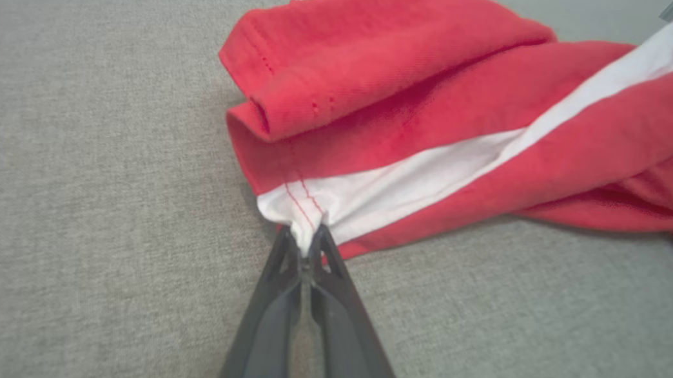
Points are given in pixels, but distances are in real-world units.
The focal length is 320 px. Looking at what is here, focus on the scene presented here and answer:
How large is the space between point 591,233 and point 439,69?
0.346ft

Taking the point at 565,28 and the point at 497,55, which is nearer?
the point at 497,55

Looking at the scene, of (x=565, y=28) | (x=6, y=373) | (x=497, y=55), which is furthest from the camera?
(x=565, y=28)

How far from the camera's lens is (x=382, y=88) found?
0.105m

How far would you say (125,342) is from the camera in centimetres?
8.2

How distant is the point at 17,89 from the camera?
128mm

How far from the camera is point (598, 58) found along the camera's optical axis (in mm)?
143

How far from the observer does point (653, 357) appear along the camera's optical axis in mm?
123

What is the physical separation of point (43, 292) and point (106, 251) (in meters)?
0.020

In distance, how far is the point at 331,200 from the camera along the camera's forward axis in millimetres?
109

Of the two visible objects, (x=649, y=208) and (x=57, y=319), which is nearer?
(x=57, y=319)

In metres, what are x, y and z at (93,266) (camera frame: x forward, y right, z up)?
(0.090, -0.076, -0.024)

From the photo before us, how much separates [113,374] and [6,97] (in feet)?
0.432

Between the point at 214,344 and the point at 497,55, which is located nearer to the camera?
the point at 214,344

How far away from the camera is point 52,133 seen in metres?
0.116

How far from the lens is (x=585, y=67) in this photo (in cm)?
13.7

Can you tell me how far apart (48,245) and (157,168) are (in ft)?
0.141

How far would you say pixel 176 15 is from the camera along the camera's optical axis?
193 millimetres

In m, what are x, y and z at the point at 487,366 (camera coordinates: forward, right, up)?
(0.104, 0.050, -0.059)

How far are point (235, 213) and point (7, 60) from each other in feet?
0.477

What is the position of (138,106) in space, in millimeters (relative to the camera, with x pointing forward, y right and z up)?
(134, -87, 36)

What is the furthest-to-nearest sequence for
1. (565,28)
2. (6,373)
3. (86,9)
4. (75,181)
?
(565,28) > (86,9) > (75,181) > (6,373)

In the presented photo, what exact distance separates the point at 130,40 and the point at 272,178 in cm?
13.2
